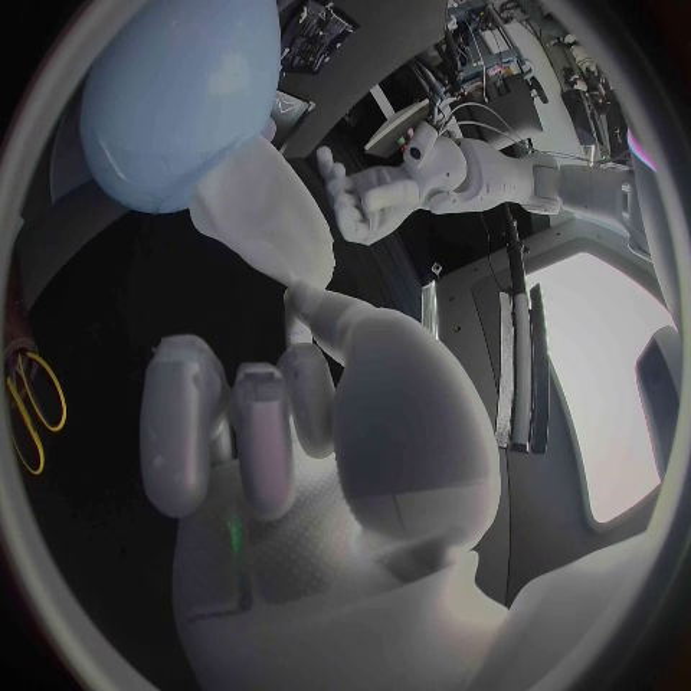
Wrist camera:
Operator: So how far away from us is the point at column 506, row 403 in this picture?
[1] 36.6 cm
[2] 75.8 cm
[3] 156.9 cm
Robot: [1]
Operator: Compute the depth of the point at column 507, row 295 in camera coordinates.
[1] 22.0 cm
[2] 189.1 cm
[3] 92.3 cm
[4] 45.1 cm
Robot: [4]
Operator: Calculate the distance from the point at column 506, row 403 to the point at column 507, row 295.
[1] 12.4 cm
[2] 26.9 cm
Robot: [2]
